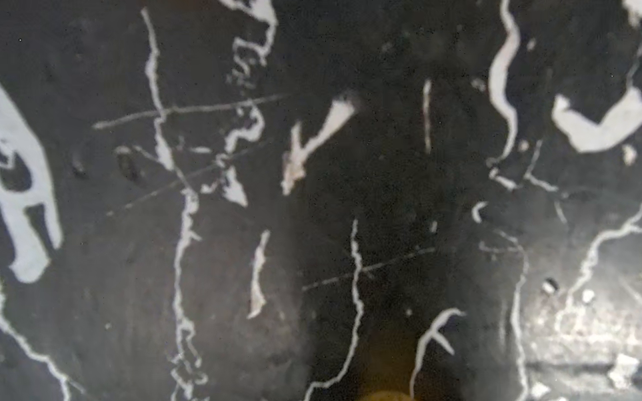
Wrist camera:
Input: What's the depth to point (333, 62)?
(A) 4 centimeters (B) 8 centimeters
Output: B
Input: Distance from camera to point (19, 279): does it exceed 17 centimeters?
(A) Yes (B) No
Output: B
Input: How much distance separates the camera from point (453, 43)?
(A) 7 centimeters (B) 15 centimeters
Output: A
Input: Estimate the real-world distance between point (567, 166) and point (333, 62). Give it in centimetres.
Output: 4 centimeters
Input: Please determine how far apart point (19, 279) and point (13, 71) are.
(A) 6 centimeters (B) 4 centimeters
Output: B
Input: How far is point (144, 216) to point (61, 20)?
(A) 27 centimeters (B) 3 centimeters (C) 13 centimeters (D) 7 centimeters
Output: B
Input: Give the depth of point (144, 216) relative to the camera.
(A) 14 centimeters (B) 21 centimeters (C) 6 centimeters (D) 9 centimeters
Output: D
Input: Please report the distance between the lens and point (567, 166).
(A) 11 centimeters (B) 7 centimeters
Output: B
